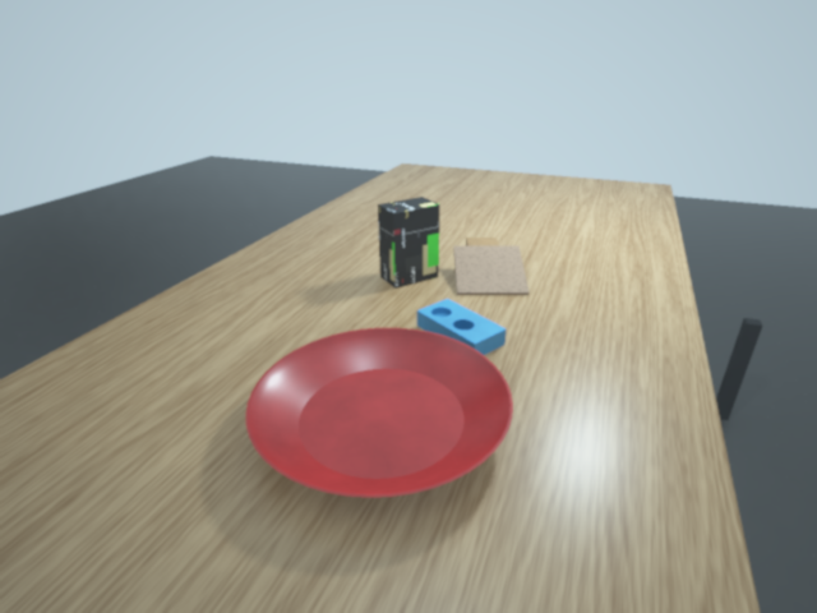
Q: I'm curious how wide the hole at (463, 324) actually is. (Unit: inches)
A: 1.0 inches
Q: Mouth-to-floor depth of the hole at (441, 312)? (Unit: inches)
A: 0.4 inches
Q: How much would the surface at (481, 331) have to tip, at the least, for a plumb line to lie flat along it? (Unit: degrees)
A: 90°
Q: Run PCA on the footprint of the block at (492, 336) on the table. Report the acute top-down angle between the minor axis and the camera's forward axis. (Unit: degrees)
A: 51°
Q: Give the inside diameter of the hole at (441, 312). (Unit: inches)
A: 1.0 inches
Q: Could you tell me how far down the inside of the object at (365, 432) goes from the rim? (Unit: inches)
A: 1.1 inches
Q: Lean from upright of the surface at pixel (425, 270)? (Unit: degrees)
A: 0°
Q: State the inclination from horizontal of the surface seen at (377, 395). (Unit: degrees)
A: 0°
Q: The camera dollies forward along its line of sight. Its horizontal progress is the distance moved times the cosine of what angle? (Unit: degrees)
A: 28°
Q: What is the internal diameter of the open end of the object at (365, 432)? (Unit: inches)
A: 9.3 inches
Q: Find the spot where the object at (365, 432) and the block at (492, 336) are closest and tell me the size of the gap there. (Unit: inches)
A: 0.9 inches
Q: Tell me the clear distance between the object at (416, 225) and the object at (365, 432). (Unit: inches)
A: 6.5 inches
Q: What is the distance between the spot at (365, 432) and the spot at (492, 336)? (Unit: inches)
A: 7.6 inches
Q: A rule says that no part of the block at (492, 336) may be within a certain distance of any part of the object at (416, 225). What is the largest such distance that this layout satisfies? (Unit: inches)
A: 3.9 inches
